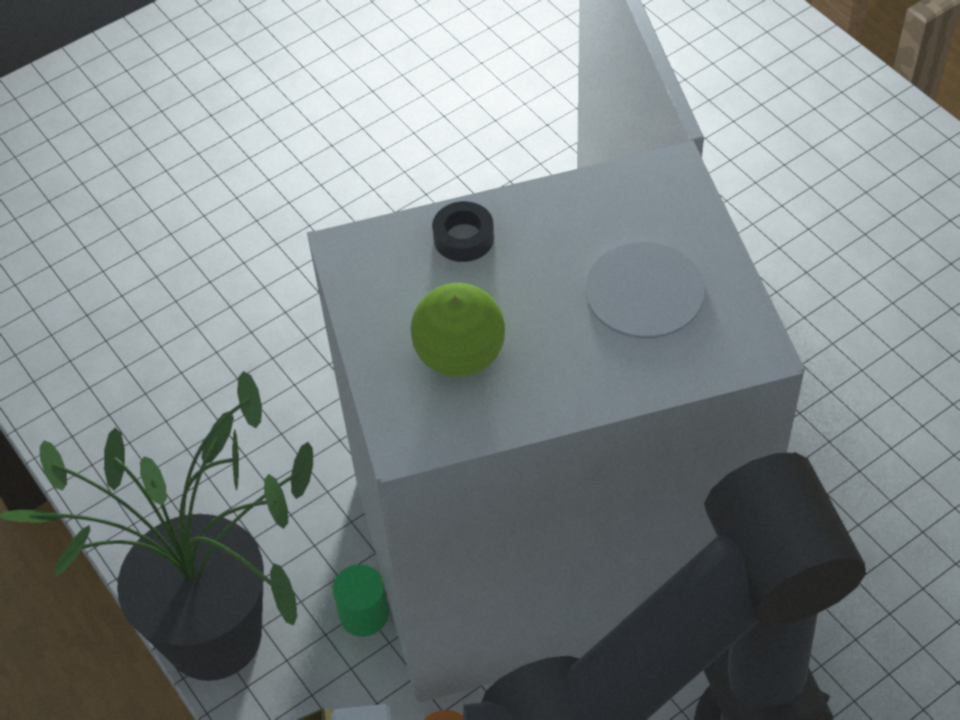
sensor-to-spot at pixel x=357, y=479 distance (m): 1.7
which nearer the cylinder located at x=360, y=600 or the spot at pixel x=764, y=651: spot at pixel x=764, y=651
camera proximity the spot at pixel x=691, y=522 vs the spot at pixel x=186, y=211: spot at pixel x=691, y=522
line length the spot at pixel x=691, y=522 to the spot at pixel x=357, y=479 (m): 0.4
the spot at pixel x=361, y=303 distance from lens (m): 1.4
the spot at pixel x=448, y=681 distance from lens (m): 1.6
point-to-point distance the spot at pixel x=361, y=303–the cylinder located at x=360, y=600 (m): 0.4
